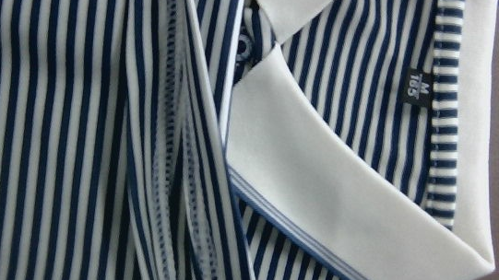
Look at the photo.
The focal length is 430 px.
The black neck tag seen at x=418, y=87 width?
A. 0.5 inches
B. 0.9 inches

A

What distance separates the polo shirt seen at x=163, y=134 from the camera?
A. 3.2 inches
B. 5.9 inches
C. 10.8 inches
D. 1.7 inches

B

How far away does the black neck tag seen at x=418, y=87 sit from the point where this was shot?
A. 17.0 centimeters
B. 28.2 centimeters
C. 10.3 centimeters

A

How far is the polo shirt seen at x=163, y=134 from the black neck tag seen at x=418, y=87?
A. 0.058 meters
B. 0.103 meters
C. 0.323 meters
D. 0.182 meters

B

